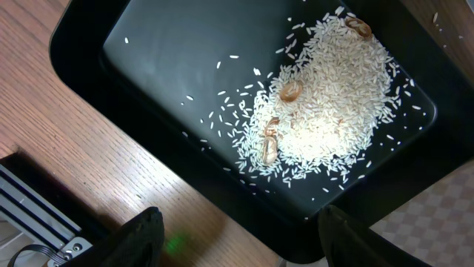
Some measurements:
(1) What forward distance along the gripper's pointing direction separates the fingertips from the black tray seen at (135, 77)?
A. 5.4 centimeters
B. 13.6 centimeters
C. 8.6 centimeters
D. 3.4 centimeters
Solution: B
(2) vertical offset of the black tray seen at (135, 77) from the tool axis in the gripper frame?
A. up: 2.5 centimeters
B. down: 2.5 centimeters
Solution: A
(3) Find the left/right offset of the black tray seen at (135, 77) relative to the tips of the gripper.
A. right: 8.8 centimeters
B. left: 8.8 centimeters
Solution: B
